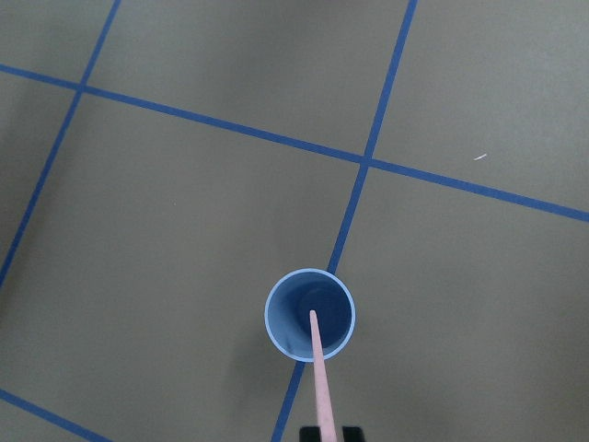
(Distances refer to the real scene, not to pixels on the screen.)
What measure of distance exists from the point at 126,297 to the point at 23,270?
148 mm

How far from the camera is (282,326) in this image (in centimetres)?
40.6

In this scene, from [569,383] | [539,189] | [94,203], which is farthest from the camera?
[94,203]

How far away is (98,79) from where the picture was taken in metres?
0.570

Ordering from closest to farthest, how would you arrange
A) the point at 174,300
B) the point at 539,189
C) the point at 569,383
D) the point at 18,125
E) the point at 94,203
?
the point at 569,383
the point at 539,189
the point at 174,300
the point at 94,203
the point at 18,125

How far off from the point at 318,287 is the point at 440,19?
0.346 meters

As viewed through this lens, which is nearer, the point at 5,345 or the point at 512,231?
the point at 512,231

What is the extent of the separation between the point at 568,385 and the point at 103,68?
2.156 feet

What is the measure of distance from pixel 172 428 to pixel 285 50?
0.461m

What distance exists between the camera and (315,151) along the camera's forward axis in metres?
0.498

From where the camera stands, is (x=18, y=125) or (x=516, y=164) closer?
(x=516, y=164)

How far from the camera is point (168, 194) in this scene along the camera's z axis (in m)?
0.519

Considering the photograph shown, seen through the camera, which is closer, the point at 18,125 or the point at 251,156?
the point at 251,156

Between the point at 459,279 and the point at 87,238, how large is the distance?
0.438 meters

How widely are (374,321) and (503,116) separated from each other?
10.52 inches

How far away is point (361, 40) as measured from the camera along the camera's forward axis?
516 millimetres

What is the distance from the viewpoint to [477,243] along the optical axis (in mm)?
450

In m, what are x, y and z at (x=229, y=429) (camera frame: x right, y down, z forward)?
(-0.071, 0.225, 0.456)

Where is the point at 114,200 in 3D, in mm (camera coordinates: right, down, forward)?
(-226, -24, 530)

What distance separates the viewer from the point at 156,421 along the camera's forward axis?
0.470m

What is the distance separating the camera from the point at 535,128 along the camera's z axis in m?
0.462

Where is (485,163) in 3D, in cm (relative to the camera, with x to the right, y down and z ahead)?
(20.7, -6.1, 46.4)

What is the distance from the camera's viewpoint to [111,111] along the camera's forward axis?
556 mm
